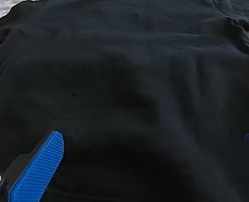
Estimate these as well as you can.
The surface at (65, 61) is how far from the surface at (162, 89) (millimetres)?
140 mm.
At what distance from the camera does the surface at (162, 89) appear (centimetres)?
23.3 cm.
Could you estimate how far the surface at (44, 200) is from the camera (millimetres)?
204 mm.
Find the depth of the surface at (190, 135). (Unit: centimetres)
19.9 cm.
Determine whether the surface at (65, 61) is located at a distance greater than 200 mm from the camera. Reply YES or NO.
YES.
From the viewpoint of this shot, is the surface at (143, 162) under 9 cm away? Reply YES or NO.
NO.
